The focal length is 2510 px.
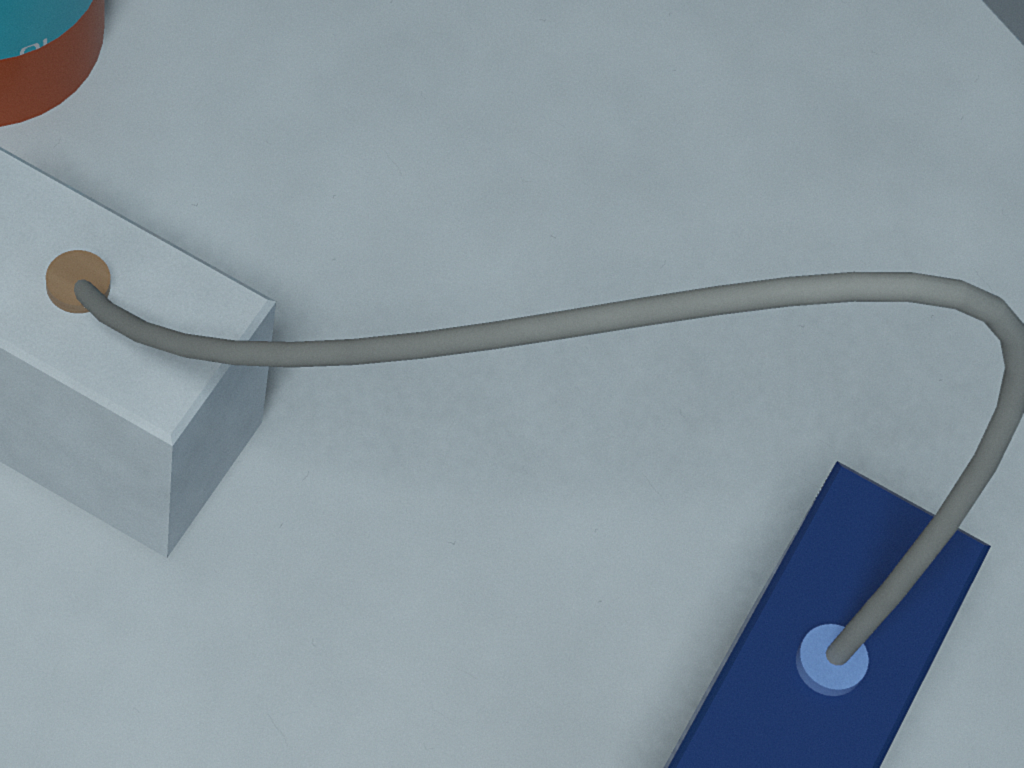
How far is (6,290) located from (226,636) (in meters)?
0.132

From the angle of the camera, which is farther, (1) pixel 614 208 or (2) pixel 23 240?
(1) pixel 614 208

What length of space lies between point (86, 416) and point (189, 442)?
31 mm

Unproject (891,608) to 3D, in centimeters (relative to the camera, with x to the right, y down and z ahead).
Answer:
(10.0, 5.9, 66.4)

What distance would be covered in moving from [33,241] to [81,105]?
0.136 m

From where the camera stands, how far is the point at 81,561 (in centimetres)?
79.8

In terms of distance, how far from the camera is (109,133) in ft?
2.867

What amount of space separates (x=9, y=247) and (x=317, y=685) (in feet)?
0.548

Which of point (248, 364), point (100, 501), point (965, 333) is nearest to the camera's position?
point (248, 364)

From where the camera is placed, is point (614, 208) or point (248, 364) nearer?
point (248, 364)

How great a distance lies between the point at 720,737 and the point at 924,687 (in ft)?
0.522

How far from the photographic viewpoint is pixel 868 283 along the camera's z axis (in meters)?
0.545

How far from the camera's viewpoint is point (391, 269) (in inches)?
34.03

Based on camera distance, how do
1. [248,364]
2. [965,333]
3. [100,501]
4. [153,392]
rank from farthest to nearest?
[965,333]
[100,501]
[153,392]
[248,364]

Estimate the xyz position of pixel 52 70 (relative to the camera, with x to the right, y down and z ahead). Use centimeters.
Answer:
(-15.7, -10.7, 85.6)

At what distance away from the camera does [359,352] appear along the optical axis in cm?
61.9

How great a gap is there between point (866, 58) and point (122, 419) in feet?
1.130

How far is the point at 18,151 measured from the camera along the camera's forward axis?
2.839ft

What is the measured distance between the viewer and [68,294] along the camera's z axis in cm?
74.0

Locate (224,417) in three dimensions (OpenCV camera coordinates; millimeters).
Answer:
(-89, 10, 773)

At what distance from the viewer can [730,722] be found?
68.3 centimetres

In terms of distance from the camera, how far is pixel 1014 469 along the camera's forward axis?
33.94 inches

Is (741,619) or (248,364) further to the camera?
(741,619)
